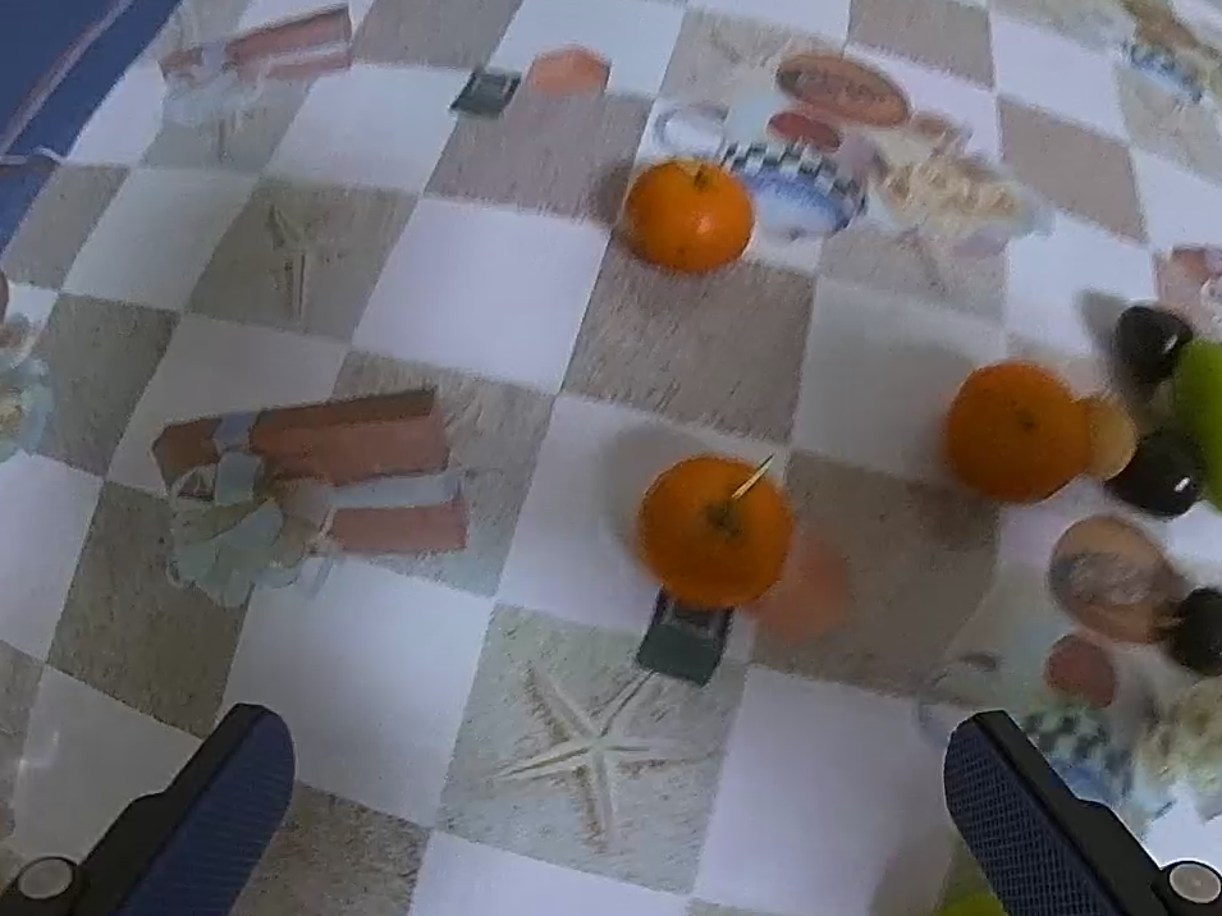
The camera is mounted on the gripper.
Q: With pixel x increasing to the right, is the image centre's x minus the green mango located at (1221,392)'s x-coordinate negative or positive?
A: Negative.
Q: Suppose an object were set at the exact midpoint of the green mango and the large orange located at (687,218). Would it show up left of the green mango in the image?
A: Yes.
